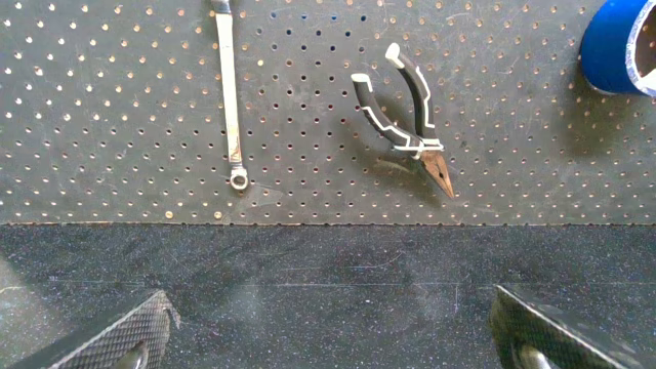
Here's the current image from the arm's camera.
**Question:** To center the gripper's aim on the blue tape roll at pixel (611, 73), which vertical direction in the camera picture? Tell me briefly.
**Answer:** It's up.

**Question:** Quick check: fingertips to the blue tape roll at pixel (611, 73), along the approach axis, how far? Use centimetres. Tell me briefly.
**Answer:** Looks like 24.2 centimetres.

**Question:** From the fingertips, how far forward (along the gripper axis) is the wrench at pixel (238, 165)? Use centimetres. Tell me briefly.
**Answer:** Something like 23.4 centimetres.

